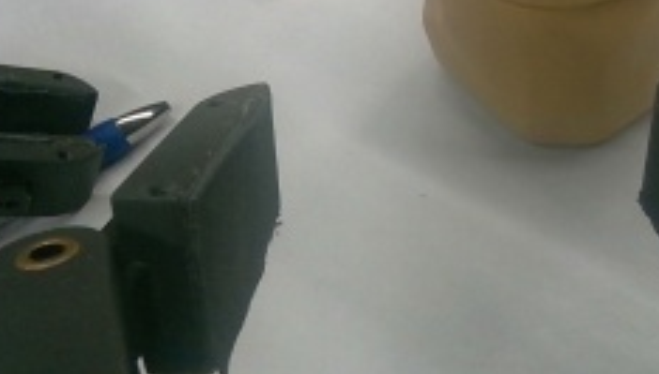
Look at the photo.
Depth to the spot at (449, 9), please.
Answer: 5.7 inches
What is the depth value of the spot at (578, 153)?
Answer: 6.5 inches
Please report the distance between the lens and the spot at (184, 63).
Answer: 8.6 inches
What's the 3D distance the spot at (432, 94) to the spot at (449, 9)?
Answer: 1.7 inches
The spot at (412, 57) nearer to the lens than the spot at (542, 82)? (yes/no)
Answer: No
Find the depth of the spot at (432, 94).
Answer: 7.4 inches
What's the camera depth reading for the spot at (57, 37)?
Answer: 9.4 inches
